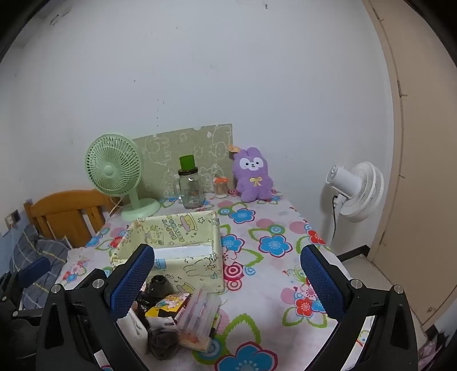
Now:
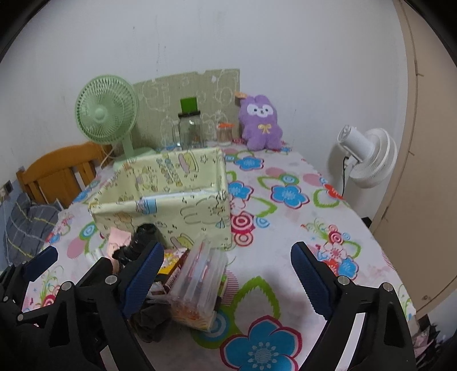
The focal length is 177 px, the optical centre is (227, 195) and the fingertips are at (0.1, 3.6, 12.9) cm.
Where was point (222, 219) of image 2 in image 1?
[215, 273]
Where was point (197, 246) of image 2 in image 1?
[197, 292]
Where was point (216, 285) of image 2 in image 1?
[211, 319]
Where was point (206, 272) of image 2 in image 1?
[203, 310]
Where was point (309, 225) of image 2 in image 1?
[290, 270]
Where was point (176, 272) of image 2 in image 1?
[182, 310]
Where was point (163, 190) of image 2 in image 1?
[169, 244]
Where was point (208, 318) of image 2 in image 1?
[205, 342]
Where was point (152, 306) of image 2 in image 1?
[164, 333]
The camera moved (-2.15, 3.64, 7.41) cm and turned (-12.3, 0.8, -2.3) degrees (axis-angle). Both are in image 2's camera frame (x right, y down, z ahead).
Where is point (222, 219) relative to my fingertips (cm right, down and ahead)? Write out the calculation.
Same point in image 1: (215, 273)
Lens distortion: too large to triangulate
Depth by eye ≈ 21.8 cm
Right of the camera = (x − centre x) × depth ÷ focal length = (222 − 227) × 21.8 ÷ 177 = -0.6 cm
Down from the camera = (y − centre y) × depth ÷ focal length = (219 − 195) × 21.8 ÷ 177 = 3.0 cm
Offset = (right, down, depth) − fingertips = (-0.6, 3.0, 21.8) − (0.1, 3.6, 12.9) = (-0.7, -0.6, 8.9) cm
Is that point where the fingertips would close? no
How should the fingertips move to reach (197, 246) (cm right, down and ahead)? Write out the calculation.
Same point in image 1: (197, 292)
Lens distortion: too large to triangulate
Depth by eye ≈ 21.0 cm
Right of the camera ≈ -3.7 cm
Down from the camera ≈ 6.3 cm
Offset = (right, down, depth) − fingertips = (-3.7, 6.3, 21.0) − (0.1, 3.6, 12.9) = (-3.8, 2.7, 8.1) cm
Is that point where the fingertips would close? no
